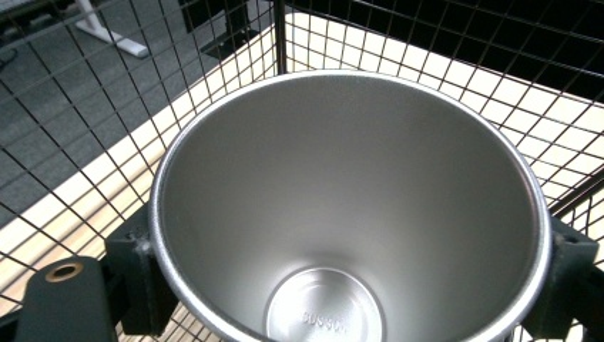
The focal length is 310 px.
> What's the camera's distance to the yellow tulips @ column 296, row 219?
I don't see the yellow tulips anywhere in the frame.
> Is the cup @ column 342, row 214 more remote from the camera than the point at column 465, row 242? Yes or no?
yes
